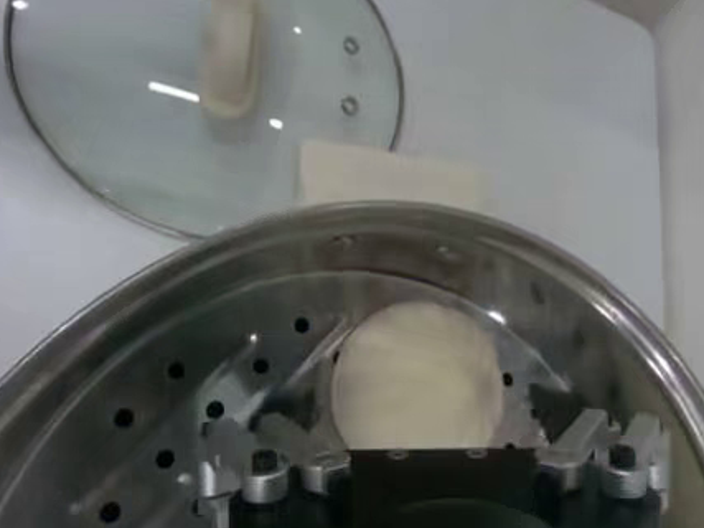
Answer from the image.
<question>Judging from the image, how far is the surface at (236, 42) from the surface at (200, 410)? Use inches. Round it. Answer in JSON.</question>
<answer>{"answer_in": 10}</answer>
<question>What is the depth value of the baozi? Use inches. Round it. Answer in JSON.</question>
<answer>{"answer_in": 10}</answer>
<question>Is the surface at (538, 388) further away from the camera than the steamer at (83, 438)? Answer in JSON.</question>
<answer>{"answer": true}</answer>
